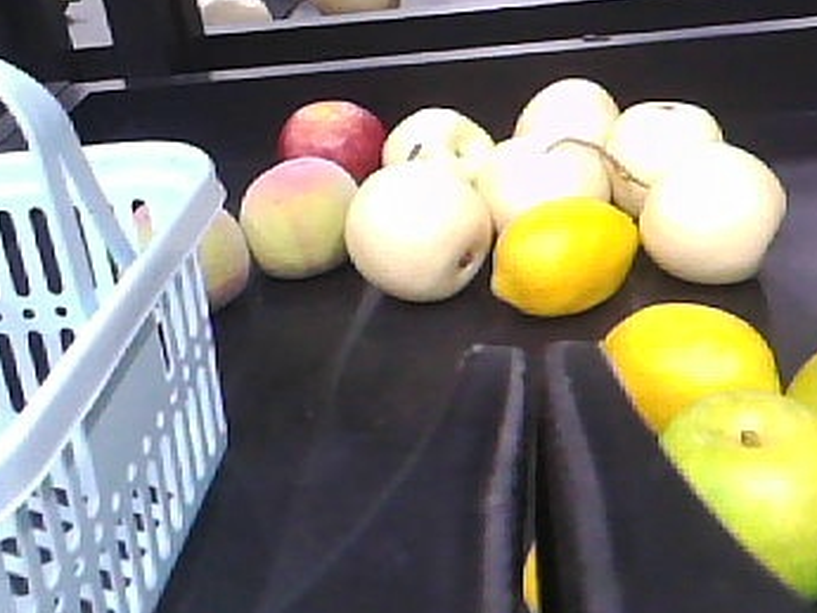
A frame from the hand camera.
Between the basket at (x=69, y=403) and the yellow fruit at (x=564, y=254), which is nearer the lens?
the basket
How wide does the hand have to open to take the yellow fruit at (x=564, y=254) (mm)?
79 mm
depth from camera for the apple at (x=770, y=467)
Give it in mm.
427 mm
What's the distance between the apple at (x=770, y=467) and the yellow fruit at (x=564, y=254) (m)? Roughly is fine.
0.23 m
